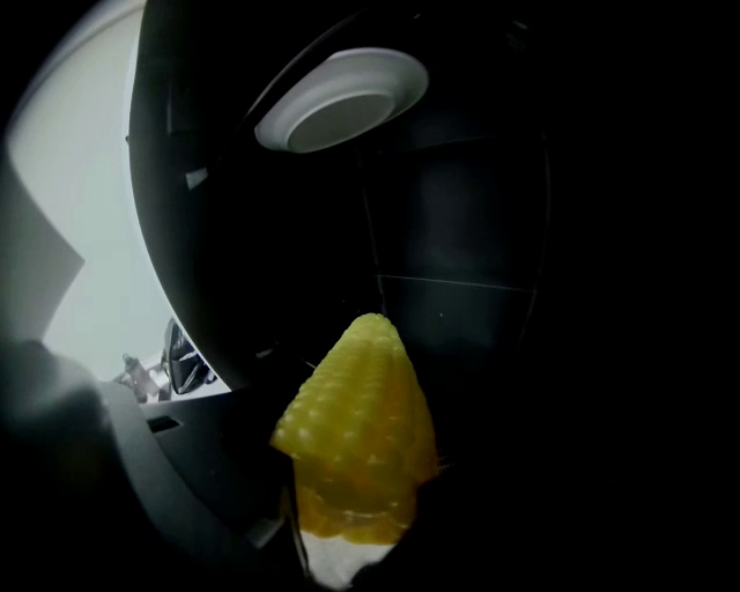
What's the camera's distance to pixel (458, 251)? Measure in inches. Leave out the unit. 9.9
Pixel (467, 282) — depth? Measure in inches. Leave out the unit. 10.4
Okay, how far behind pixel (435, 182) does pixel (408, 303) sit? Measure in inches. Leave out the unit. 4.8
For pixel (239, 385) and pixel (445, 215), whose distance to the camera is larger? pixel (445, 215)
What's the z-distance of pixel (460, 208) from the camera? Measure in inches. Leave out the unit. 8.8
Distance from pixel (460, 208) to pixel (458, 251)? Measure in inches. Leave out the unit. 2.6
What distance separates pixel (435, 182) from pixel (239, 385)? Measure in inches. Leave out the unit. 14.8
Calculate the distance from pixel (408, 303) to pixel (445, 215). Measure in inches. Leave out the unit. 7.0
